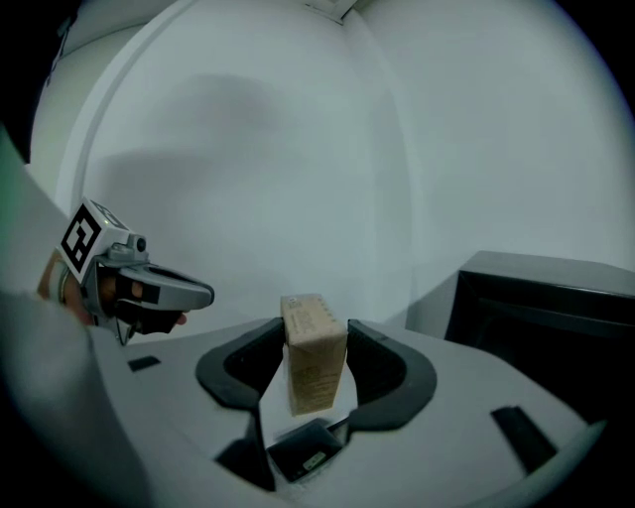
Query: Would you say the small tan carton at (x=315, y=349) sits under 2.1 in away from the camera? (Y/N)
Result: N
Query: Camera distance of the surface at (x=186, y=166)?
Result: The surface at (x=186, y=166) sits about 9.8 in away.
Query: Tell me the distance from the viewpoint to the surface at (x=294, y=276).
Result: I'd say 15.8 in.
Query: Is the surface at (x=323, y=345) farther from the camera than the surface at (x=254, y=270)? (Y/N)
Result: N
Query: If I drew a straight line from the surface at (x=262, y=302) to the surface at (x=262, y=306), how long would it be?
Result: They're about 0.4 in apart.
